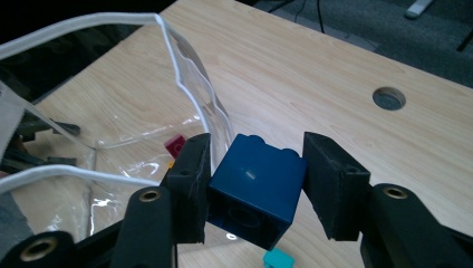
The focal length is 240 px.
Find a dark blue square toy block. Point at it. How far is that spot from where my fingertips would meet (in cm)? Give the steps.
Where the fingertips would meet: at (255, 148), depth ≈ 11.2 cm
Dark blue square toy block: at (257, 181), depth ≈ 9.0 cm
Forward = object depth - fingertip depth = 9.0 - 11.2 = -2.2 cm
Right of the fingertips ≈ -0.1 cm
Down from the fingertips ≈ 1.1 cm
Straight-line distance = sqrt(forward^2 + right^2 + down^2) = sqrt((-2.2)^2 + (-0.1)^2 + 1.1^2) = 2.5 cm
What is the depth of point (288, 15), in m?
1.543
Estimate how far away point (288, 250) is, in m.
0.303
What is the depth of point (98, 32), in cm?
128.1
